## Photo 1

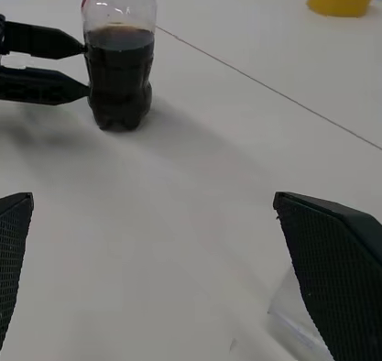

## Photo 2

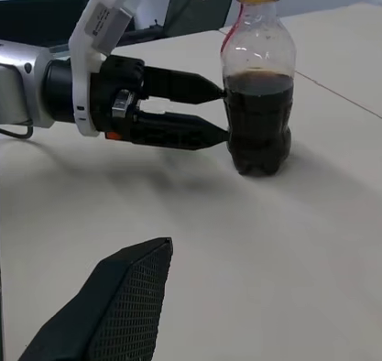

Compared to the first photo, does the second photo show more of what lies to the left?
yes
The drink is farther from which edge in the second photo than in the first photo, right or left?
left
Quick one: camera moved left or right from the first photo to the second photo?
left
